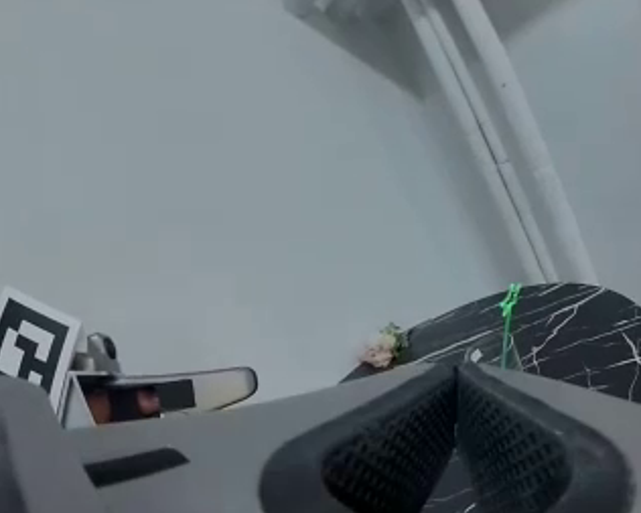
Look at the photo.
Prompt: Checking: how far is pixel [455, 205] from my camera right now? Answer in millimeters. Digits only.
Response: 1320

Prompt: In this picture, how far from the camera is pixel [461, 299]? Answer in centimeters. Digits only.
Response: 121.7

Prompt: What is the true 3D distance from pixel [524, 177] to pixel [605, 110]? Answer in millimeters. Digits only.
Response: 413

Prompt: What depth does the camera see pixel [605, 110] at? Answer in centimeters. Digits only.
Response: 67.1

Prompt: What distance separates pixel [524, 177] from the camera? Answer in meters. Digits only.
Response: 0.876

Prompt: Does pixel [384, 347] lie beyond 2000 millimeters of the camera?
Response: no

